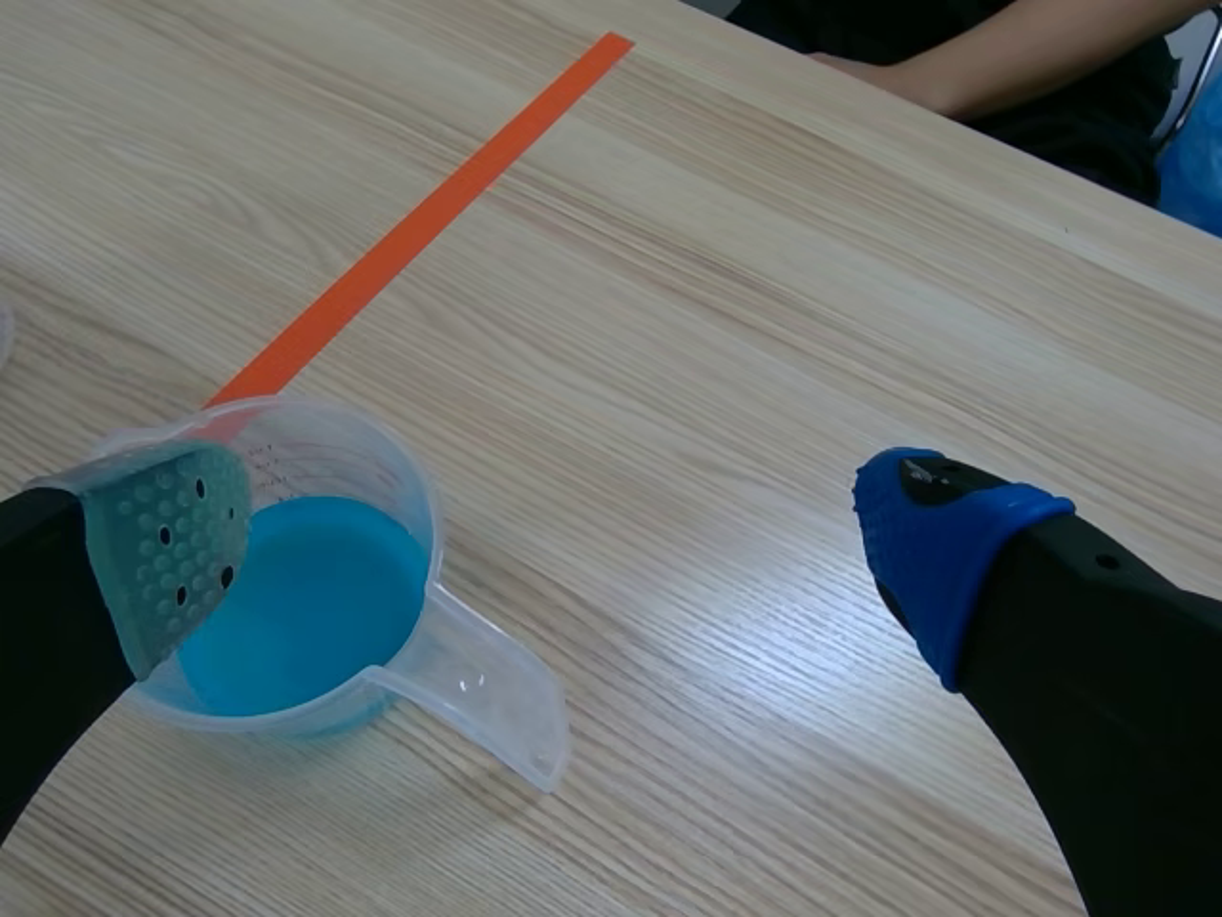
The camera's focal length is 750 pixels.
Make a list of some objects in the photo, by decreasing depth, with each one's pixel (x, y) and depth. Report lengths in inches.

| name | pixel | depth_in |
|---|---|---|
| orange tape strip | [306, 335] | 13.1 |
| clear plastic measuring cup | [453, 663] | 8.0 |

